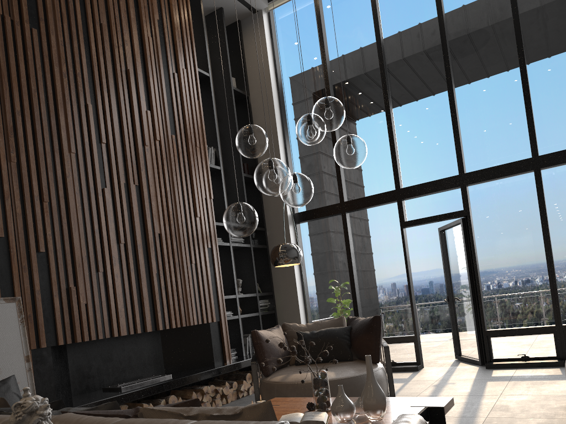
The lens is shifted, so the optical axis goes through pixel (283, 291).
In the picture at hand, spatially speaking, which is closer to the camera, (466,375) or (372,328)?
(372,328)

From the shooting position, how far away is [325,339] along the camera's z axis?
17.8 feet

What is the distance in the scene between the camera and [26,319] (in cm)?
409

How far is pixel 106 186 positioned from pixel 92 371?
1925 mm

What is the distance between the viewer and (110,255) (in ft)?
16.1

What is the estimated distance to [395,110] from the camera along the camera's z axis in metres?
6.81

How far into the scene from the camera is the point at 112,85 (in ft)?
16.9

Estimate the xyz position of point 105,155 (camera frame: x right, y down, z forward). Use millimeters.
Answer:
(-1827, -1391, 4989)

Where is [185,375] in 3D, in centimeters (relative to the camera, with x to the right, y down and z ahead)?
(-110, 96, 549)

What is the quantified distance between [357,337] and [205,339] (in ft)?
6.45

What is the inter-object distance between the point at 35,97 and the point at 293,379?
138 inches

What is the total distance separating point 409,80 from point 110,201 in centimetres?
440

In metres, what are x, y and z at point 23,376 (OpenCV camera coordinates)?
(-2.10, 0.70, 3.92)

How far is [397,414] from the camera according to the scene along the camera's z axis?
3017 mm

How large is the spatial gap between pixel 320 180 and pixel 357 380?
12.6 ft

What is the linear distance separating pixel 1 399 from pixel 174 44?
5.20 meters

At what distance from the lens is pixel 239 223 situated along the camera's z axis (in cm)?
314

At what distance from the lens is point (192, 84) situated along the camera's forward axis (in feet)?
20.8

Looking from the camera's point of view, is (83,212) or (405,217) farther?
(405,217)

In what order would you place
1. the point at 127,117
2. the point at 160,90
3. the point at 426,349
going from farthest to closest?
1. the point at 426,349
2. the point at 160,90
3. the point at 127,117

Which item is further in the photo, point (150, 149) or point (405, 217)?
point (405, 217)

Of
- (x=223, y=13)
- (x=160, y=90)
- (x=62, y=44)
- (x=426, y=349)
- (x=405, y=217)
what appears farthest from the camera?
(x=426, y=349)

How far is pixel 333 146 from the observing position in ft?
23.7
